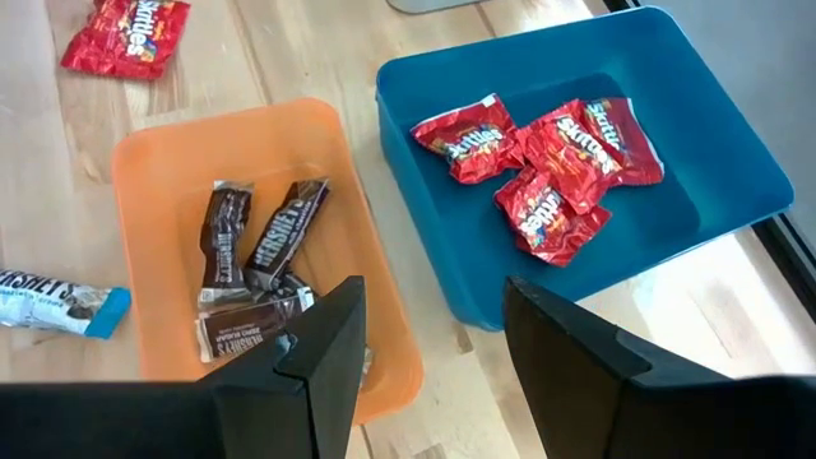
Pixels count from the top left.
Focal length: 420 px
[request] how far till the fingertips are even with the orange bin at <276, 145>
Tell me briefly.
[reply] Estimated 18.5 centimetres.
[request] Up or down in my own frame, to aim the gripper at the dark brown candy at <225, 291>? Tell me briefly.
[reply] The gripper should go down.
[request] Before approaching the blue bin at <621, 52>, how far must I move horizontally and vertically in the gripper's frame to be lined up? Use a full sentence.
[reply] It's 17.8 centimetres right and 7.2 centimetres up in the gripper's frame.
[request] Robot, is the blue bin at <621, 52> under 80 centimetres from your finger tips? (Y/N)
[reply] Y
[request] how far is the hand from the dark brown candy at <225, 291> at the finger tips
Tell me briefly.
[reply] About 19.5 centimetres straight-line.
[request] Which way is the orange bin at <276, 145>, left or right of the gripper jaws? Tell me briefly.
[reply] Confirmed: left.
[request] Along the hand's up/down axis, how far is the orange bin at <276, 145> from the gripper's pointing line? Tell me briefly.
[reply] Roughly 0.9 centimetres up.
